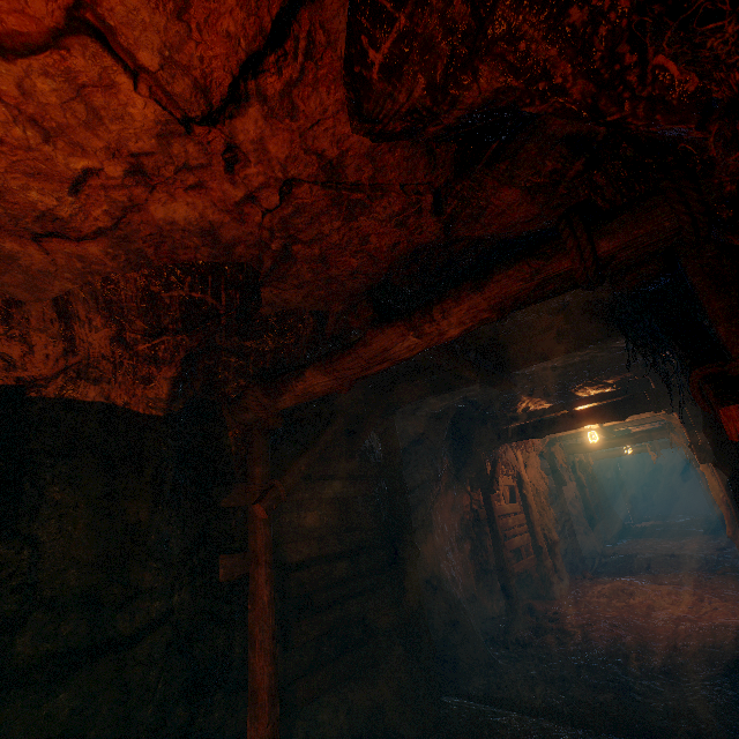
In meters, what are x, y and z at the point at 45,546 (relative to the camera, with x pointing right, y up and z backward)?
(-2.61, -1.43, -2.98)

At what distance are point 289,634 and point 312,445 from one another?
203 centimetres

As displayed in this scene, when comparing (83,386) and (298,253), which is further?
(83,386)

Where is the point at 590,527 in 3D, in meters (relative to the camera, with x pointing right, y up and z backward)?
(9.23, -6.58, -15.42)

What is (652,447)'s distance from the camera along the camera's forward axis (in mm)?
16125

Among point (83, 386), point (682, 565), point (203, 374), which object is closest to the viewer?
point (83, 386)

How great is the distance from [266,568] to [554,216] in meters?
4.07

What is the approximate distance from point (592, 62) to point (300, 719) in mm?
6107

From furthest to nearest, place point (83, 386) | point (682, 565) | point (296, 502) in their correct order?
point (682, 565), point (296, 502), point (83, 386)

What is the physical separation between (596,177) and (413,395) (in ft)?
13.2

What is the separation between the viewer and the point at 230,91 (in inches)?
69.8

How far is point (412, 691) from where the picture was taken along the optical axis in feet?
15.7

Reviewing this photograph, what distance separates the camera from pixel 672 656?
5676 millimetres

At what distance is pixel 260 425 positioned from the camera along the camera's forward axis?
4.19m

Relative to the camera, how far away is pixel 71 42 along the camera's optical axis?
144 cm

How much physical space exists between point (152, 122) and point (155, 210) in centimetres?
72

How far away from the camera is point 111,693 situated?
3.14 meters

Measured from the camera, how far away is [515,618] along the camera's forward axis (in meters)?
7.67

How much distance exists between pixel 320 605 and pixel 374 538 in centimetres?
127

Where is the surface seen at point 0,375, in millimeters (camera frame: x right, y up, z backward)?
(-3011, -52, -3016)

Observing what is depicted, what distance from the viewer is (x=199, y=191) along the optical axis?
7.70 feet

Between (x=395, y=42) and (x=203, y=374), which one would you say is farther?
(x=203, y=374)

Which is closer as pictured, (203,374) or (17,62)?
(17,62)
